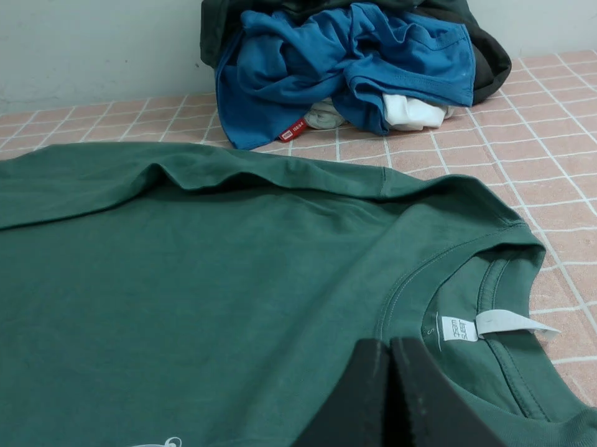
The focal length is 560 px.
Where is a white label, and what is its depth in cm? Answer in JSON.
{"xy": [456, 328], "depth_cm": 33.2}
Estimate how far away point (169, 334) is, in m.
0.357
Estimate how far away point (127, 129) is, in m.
0.658
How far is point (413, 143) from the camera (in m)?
0.560
